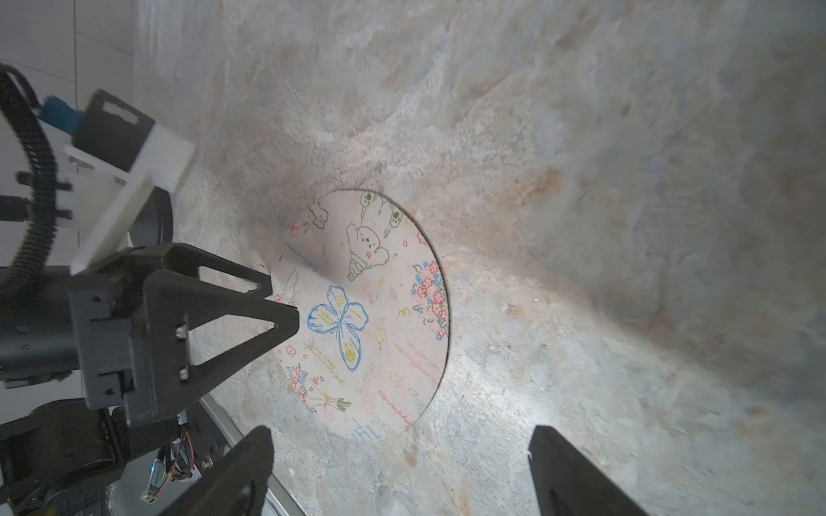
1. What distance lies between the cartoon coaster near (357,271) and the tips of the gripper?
13.6 cm
